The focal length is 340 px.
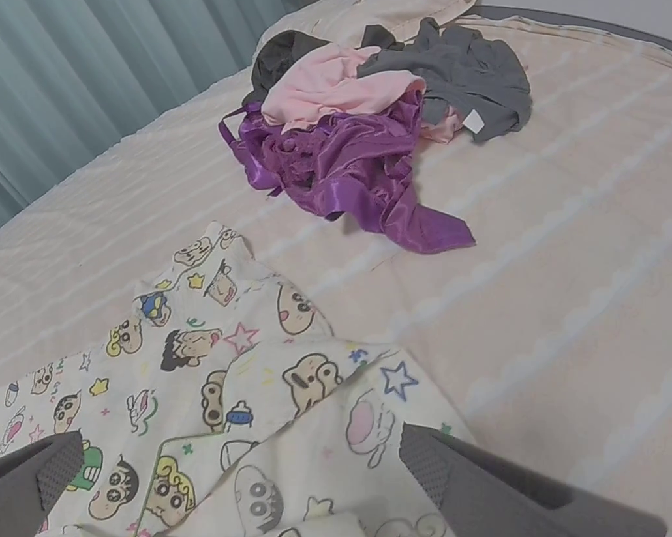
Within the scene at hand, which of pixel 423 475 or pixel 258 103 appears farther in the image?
pixel 258 103

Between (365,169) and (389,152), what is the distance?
33mm

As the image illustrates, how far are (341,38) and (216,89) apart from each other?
507 mm

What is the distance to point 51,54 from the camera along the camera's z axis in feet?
2.93

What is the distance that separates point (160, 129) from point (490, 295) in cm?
101.0

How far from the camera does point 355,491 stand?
18.3 centimetres

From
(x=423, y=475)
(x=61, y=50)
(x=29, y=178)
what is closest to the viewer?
(x=423, y=475)

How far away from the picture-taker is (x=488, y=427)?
0.20 meters

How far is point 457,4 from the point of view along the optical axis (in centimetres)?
70.6

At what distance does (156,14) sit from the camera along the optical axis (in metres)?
1.04

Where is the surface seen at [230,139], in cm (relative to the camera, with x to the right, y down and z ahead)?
(-18.6, -24.3, 58.2)

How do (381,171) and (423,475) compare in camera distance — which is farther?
(381,171)

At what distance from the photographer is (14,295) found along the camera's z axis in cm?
47.6

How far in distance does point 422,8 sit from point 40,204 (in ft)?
4.32

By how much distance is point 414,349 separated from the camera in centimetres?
24.3

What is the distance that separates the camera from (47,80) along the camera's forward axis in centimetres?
93.8

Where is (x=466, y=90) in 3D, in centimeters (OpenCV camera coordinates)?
(16.7, -20.9, 38.8)

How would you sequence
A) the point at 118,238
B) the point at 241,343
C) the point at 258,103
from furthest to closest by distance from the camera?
the point at 258,103 > the point at 118,238 > the point at 241,343

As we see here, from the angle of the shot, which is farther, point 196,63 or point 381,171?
point 196,63

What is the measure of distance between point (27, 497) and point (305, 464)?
0.585 ft

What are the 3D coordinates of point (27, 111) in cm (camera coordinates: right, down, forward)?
(-126.6, -70.4, 95.4)

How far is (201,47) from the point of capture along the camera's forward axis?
1210 millimetres

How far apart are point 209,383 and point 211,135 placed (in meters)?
0.60
